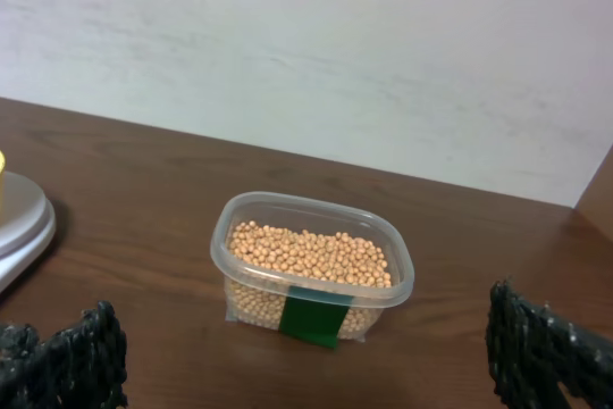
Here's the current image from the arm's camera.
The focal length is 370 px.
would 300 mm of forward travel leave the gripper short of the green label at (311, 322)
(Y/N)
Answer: N.
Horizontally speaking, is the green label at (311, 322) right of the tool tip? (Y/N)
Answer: Y.
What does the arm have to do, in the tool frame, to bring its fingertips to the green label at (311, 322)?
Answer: 12 mm right, 128 mm down, 146 mm forward.
